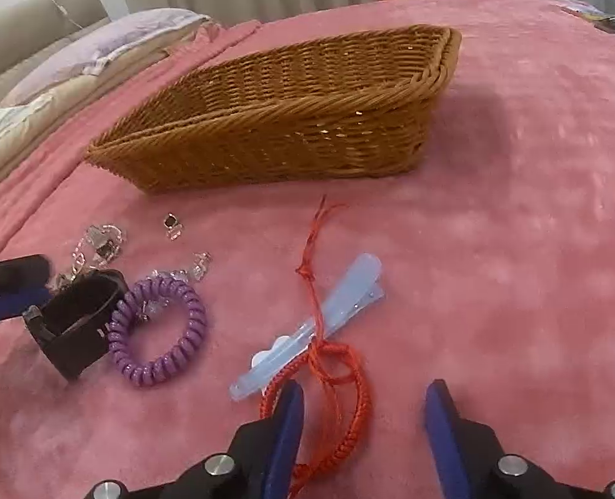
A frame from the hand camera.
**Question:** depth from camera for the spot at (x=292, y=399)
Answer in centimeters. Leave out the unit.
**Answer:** 10.5

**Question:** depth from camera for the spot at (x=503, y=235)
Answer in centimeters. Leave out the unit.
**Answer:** 15.8

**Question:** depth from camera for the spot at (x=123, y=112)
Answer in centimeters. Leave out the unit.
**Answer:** 63.5

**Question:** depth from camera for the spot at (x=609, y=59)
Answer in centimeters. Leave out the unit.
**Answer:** 33.7

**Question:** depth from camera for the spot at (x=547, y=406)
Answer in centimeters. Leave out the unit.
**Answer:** 9.6

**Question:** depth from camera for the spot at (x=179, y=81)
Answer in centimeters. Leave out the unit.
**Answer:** 37.0

